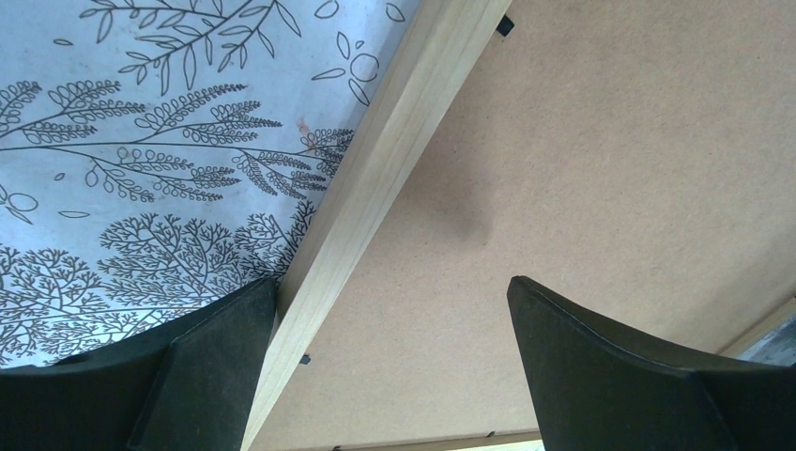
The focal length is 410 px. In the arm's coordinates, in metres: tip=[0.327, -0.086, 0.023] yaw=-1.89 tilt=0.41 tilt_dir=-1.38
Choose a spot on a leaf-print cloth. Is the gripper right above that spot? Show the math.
Leaf-print cloth: pixel (183, 103)
Where the gripper would land: (383, 259)
Offset right in the image ≈ -0.051 m
Offset up in the image ≈ 0.068 m
Image right, in the arm's axes = (cos(yaw), sin(yaw)) = (cos(-1.89), sin(-1.89)) = (-0.314, -0.949)
Image up, in the arm's axes = (-sin(yaw), cos(yaw)) = (0.949, -0.314)
Move = offset right × image right + offset up × image up = -0.051 × (-0.314, -0.949) + 0.068 × (0.949, -0.314) = (0.081, 0.027) m
Target = tip + move = (0.327, -0.086) + (0.081, 0.027) = (0.408, -0.059) m
Distance to move = √(0.081² + 0.027²) = 0.085 m
Lined up (within 0.02 m)? 0.085 ≥ 0.02, so no
